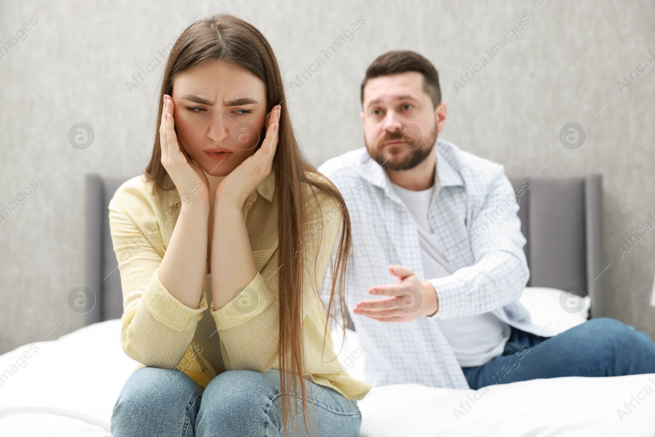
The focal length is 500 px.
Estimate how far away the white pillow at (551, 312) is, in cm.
174.8
